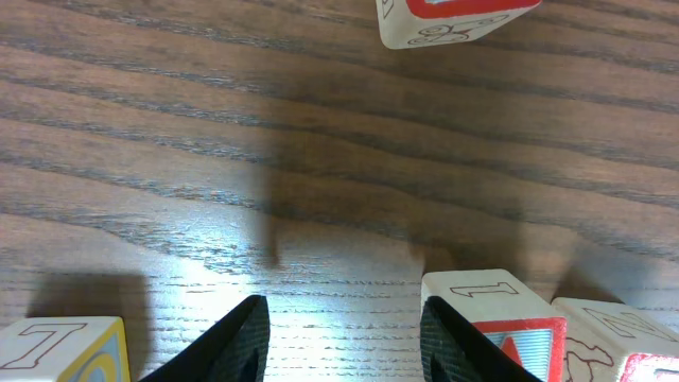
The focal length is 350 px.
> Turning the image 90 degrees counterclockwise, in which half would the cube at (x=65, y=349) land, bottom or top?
Bottom
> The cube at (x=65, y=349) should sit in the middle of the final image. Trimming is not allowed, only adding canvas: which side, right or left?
Left
